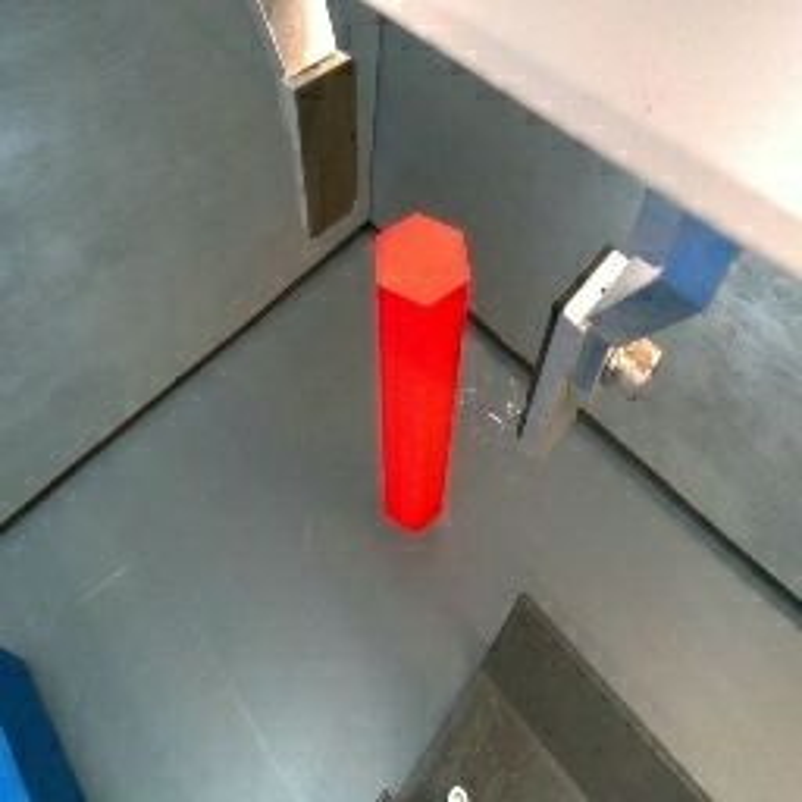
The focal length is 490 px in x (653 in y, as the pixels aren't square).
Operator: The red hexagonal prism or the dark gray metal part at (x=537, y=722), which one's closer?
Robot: red hexagonal prism
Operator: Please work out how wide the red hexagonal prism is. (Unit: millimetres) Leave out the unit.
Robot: 32
